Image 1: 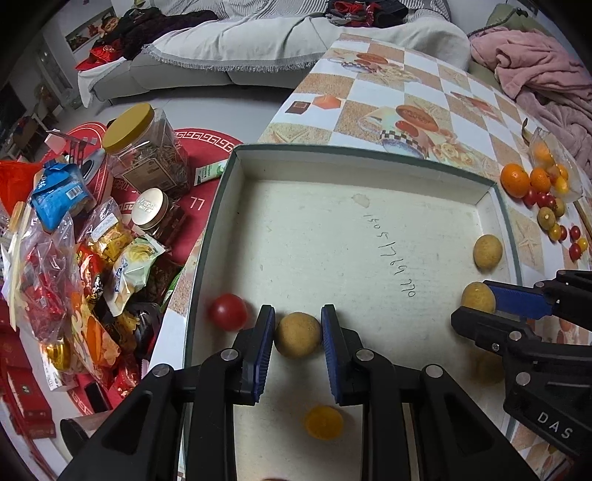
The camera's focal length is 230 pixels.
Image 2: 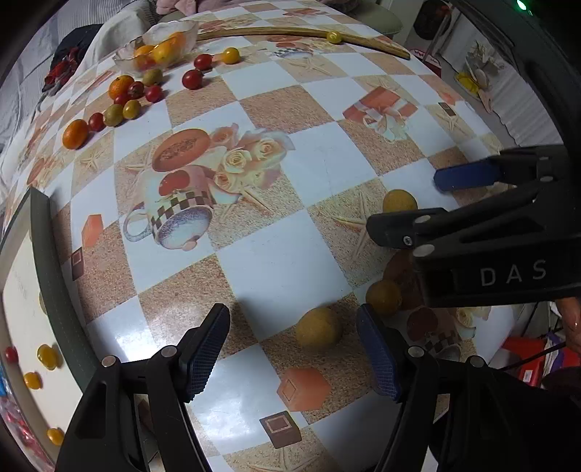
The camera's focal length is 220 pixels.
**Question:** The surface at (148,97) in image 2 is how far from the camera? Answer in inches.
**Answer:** 6.3in

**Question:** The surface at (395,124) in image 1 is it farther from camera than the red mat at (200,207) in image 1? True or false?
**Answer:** False

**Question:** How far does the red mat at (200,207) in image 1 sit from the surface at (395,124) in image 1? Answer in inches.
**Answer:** 13.6in

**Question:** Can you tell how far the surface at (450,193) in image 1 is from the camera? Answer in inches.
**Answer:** 6.0in

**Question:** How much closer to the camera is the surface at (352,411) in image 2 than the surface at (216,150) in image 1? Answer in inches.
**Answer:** 12.9in

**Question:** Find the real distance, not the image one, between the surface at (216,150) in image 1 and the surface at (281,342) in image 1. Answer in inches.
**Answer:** 18.0in

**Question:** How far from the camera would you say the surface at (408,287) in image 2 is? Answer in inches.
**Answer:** 5.4in

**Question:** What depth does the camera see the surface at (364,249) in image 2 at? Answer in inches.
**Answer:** 5.6in

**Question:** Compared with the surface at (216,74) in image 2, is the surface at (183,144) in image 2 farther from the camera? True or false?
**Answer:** False

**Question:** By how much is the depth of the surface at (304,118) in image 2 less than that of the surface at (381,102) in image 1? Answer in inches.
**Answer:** 1.4in

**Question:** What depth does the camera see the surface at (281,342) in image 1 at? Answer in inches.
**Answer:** 4.2in

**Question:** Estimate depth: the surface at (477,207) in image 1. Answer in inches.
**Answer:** 6.1in

